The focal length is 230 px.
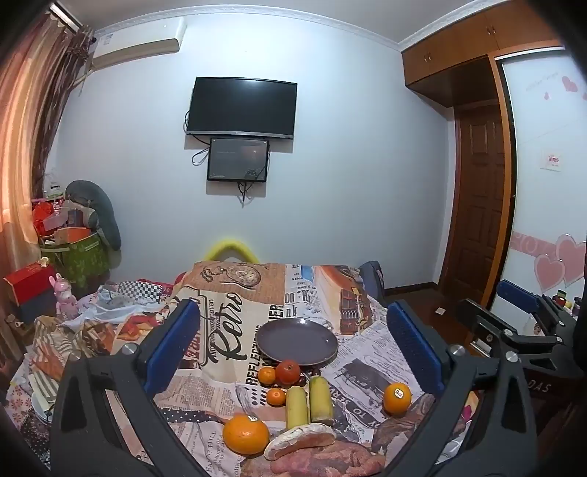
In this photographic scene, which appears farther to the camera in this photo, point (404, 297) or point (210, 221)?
point (404, 297)

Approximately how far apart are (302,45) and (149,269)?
212.3cm

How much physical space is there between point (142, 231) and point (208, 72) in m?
1.26

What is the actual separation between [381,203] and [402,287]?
0.92 meters

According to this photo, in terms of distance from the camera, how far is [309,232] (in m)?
1.68

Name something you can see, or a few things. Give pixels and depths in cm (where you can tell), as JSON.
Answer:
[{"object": "pale flat bun", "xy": [299, 438]}, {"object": "wooden door", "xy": [480, 205], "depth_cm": 156.3}, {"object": "cluttered bed", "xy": [91, 319]}, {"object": "printed newspaper-style cloth", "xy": [227, 330], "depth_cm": 50.9}, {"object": "red tomato", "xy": [288, 371], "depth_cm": 36.3}, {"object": "dark purple plate", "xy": [297, 339], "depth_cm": 51.7}]

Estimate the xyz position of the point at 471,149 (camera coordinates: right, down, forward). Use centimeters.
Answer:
(174.4, -84.9, 158.2)

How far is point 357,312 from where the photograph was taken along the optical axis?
653mm

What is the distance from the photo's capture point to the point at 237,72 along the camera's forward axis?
1.29 m

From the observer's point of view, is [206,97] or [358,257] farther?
[358,257]

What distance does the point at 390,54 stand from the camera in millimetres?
1490

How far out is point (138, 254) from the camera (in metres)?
1.39

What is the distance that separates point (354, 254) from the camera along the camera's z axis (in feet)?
5.98

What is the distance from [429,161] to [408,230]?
73.0 centimetres

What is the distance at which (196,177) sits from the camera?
140.2 centimetres

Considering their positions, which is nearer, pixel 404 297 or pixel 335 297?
pixel 335 297

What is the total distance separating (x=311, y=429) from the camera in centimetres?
22.4

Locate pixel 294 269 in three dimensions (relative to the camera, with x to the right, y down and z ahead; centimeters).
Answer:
(0.2, 13.4, 90.9)
